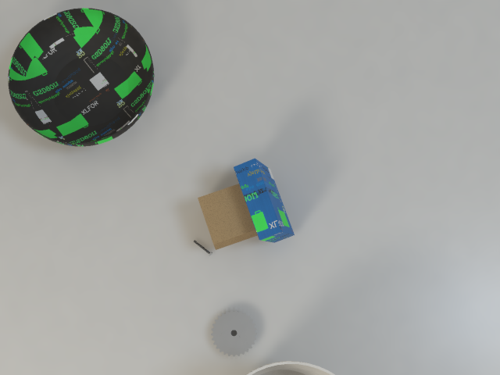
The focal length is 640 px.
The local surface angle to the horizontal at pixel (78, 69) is 0 degrees.
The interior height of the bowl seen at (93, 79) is 5.0 cm.
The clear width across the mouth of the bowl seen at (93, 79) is 16.6 cm.
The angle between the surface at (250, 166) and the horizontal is 15 degrees.
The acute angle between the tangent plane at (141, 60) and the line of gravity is 41 degrees.
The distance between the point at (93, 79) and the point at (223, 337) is 35.3 cm.
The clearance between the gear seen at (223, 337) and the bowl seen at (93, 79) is 23.6 cm.
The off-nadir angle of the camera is 12 degrees.
